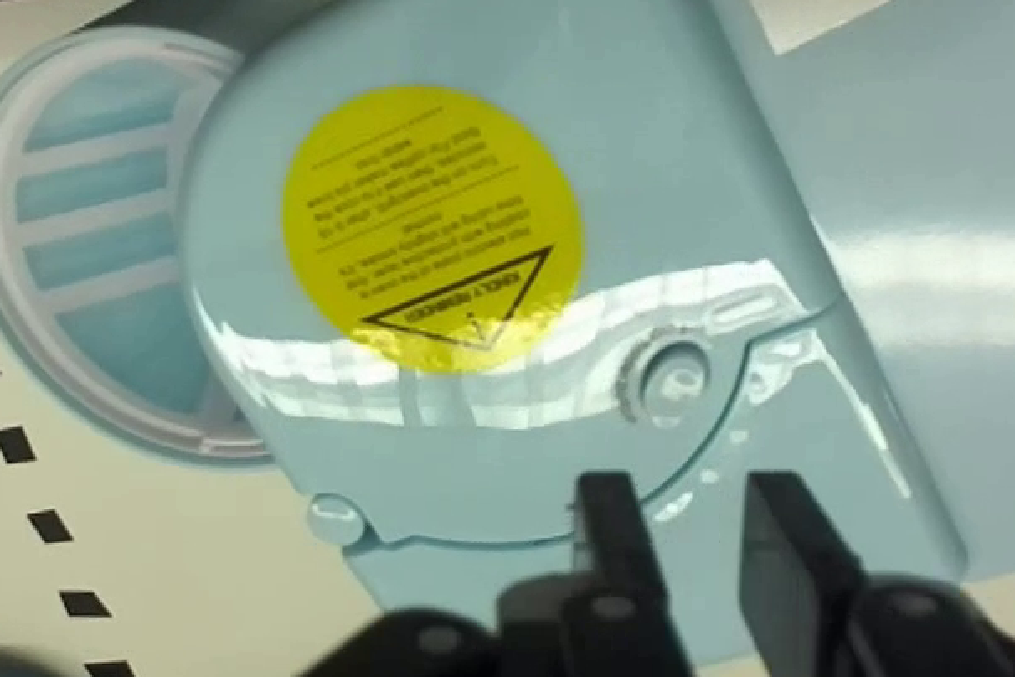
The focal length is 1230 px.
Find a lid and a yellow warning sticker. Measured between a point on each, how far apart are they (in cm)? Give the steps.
Lid: at (644, 186), depth: about 23.8 cm
Yellow warning sticker: at (434, 232), depth: about 25.3 cm
Gap in the image plane: about 4.1 cm
Depth gap = 25.3 - 23.8 = 1.5 cm
Total distance = sqrt(gap in the image plane^2 + depth gap^2) = sqrt(4.1^2 + 1.5^2) = 4.4 cm
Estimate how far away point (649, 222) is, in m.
0.241
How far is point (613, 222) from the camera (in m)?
0.243
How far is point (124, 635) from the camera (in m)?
0.656
